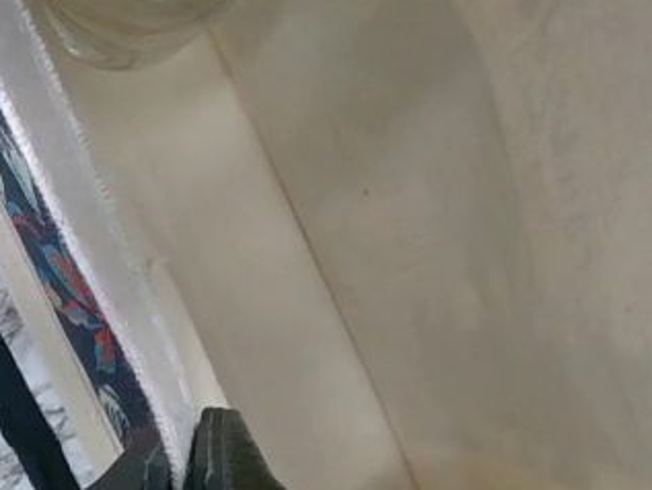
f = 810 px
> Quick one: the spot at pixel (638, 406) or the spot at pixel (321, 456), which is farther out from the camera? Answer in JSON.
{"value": "spot at pixel (321, 456)"}
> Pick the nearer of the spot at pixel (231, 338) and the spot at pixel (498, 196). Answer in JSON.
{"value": "spot at pixel (498, 196)"}
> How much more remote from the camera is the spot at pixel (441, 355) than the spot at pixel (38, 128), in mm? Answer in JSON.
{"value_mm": 200}
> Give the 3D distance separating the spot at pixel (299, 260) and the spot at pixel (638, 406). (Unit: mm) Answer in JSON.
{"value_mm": 188}
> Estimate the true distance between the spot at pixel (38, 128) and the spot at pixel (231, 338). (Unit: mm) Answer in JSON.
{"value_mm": 249}
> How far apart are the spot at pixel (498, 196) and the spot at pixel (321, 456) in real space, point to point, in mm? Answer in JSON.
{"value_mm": 172}
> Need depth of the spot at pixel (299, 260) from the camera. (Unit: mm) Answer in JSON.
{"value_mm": 377}
